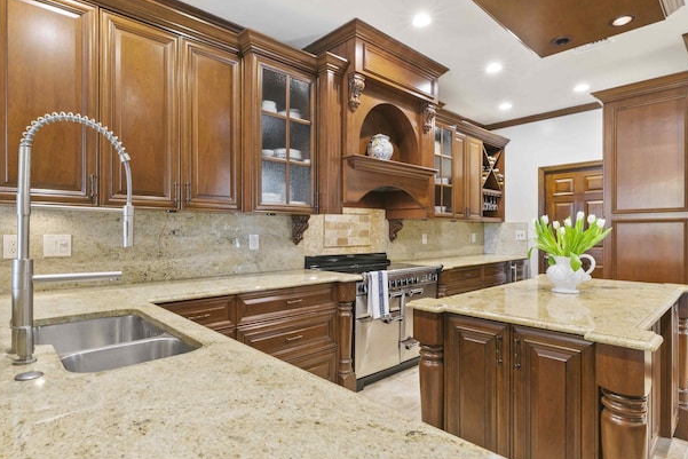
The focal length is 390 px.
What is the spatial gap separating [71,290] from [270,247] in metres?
1.31

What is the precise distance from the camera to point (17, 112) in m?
1.74

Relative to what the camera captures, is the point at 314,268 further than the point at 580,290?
Yes

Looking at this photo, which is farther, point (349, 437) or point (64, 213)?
point (64, 213)

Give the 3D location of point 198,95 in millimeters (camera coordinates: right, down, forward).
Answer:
(-880, -809, 2328)

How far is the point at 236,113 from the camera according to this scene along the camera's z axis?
249cm

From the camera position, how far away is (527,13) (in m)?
1.54

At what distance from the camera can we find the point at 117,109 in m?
2.02

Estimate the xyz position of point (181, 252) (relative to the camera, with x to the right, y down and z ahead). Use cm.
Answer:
(-108, 15, 255)

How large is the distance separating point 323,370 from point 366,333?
469 millimetres

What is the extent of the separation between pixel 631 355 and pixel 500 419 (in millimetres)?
589

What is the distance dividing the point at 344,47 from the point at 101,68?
5.30 feet

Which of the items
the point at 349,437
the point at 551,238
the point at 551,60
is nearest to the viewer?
the point at 349,437

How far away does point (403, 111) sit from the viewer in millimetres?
3326

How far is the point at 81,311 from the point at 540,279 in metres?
2.66

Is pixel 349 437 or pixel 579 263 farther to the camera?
pixel 579 263

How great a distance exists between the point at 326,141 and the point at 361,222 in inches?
43.3

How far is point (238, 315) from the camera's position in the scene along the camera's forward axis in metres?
2.21

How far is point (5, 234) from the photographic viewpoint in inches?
77.4

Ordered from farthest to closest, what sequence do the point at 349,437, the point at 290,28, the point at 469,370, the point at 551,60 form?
1. the point at 551,60
2. the point at 290,28
3. the point at 469,370
4. the point at 349,437

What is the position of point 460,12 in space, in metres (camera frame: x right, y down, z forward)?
(0.77, -1.43, 2.56)

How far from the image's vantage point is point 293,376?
833 millimetres

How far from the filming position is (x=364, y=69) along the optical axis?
113 inches
